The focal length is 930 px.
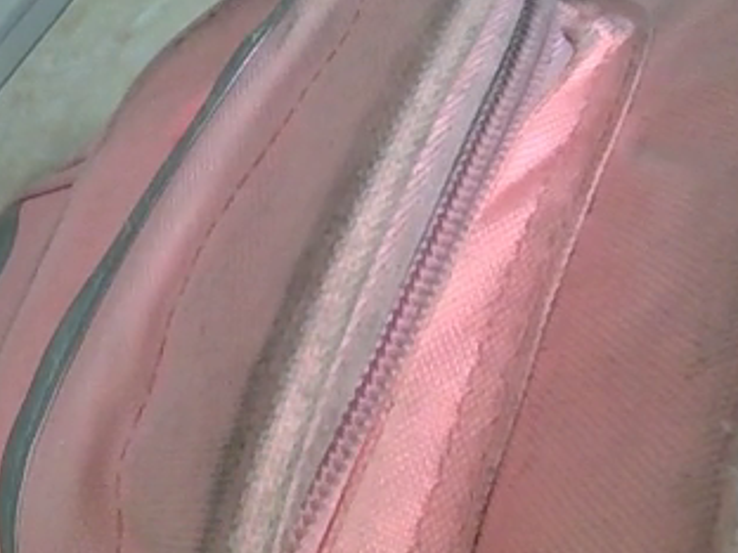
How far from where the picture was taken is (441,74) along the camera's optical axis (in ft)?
0.38

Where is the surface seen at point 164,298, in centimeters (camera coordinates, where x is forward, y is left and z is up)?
(13.4, 3.0, -0.3)

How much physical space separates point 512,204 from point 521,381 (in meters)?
0.03

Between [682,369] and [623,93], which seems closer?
[682,369]

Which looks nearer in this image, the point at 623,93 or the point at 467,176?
the point at 467,176

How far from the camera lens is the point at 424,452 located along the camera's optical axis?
0.11 m

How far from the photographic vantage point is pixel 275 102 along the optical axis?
0.473 feet

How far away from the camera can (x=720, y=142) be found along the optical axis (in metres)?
0.13

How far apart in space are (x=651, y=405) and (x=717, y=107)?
0.05m

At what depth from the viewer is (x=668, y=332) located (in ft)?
0.38

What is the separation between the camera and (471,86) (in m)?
0.12

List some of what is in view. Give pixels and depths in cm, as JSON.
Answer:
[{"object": "bag", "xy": [604, 355], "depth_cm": 11.8}]

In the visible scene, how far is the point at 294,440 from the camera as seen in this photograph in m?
0.09

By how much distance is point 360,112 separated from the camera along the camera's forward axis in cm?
12.0

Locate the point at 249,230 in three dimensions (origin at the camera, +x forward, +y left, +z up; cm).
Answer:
(12.6, 1.6, 0.6)

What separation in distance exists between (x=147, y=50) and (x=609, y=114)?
413 mm
